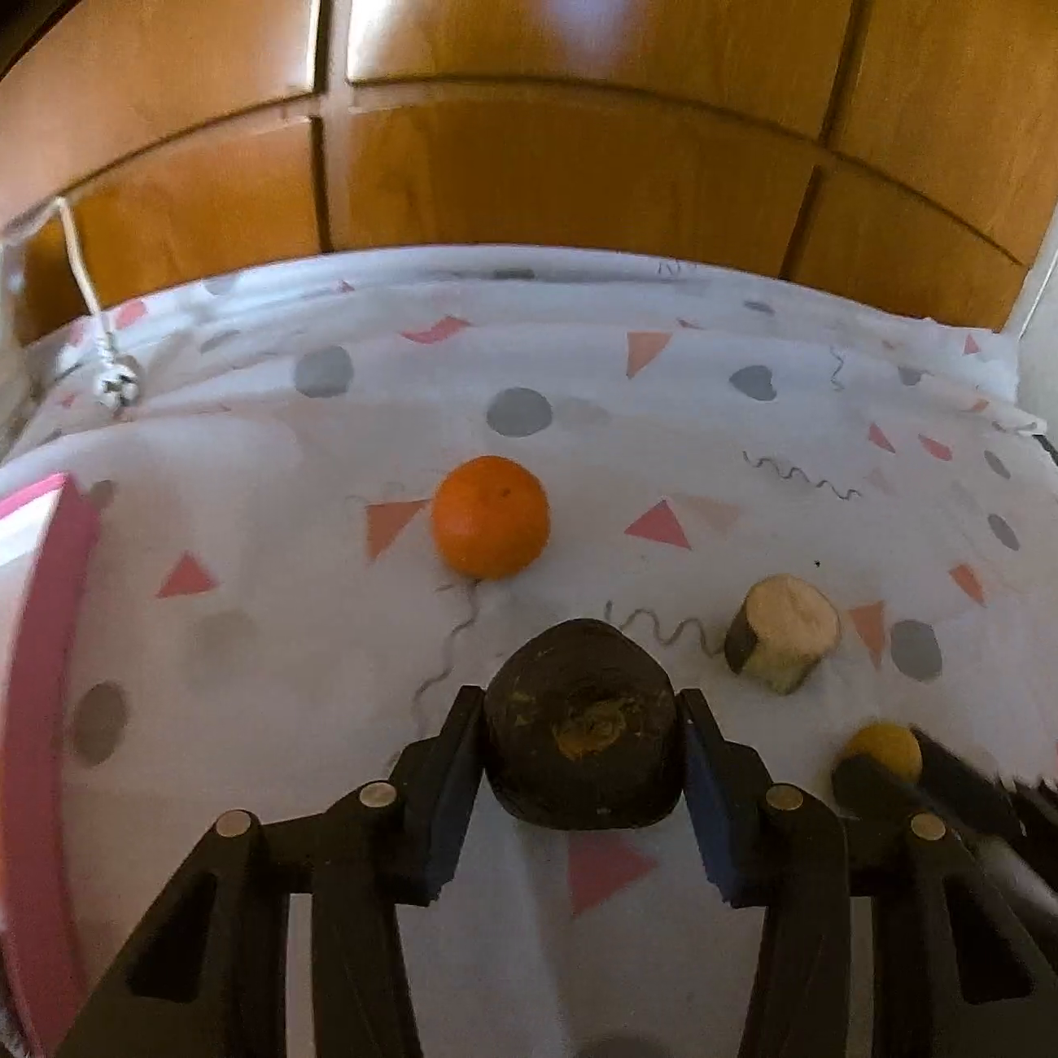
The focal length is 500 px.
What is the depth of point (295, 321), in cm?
25.3
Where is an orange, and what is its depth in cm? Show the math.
Position in the image: (490, 527)
Endpoints: (490, 456), (490, 580)
Size in pixels = 580 - 456 = 124 px
Actual size ~ 3.9 cm
Distance from the camera = focal length * actual size / size in pixels = 500 * 3.9 / 124 = 15.7 cm
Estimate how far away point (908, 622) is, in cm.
17.6
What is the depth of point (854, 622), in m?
0.173
